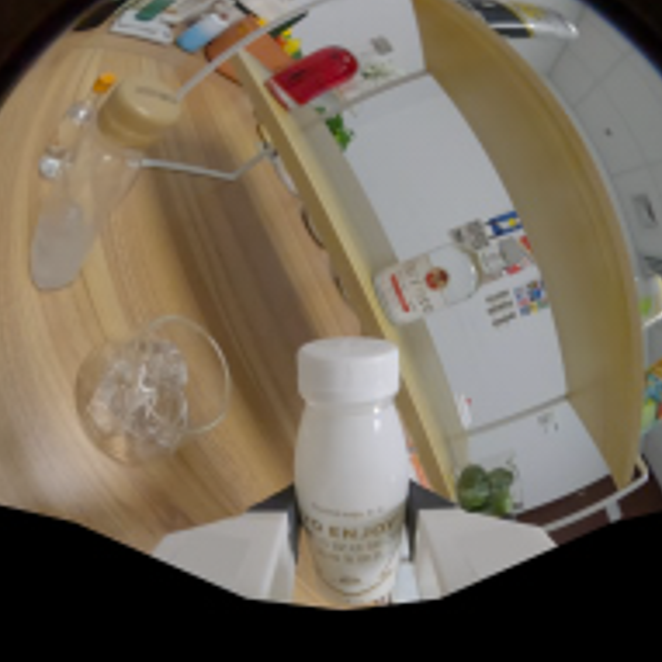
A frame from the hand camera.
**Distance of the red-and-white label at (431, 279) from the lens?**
17.2 cm

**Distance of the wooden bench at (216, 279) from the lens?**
30.3 cm

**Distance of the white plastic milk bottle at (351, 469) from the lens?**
8.9 cm

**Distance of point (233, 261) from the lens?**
34.0 cm

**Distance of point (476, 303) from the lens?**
183.9 cm

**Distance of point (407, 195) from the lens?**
180.1 cm

